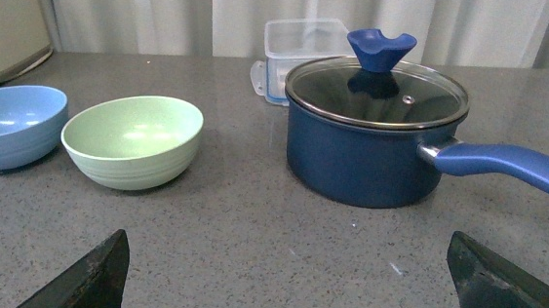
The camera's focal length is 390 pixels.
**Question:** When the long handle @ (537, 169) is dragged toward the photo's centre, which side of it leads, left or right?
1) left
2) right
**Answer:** 1

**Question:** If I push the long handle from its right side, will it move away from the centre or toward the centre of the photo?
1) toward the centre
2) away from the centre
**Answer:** 1

